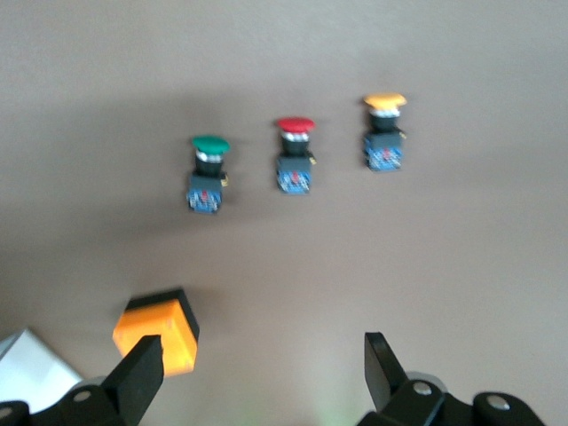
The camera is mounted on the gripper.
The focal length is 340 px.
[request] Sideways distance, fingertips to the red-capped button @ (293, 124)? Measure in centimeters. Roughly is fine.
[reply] right by 2 centimeters
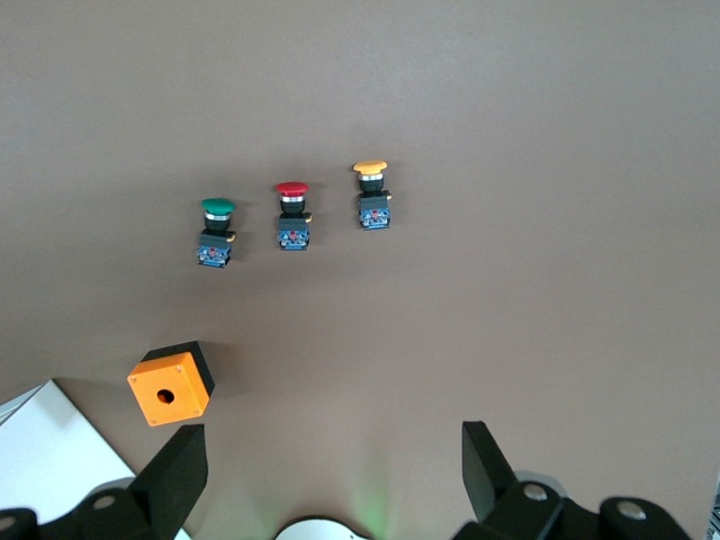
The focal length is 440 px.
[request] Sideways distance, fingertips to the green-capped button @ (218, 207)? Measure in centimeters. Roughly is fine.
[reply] left by 15 centimeters
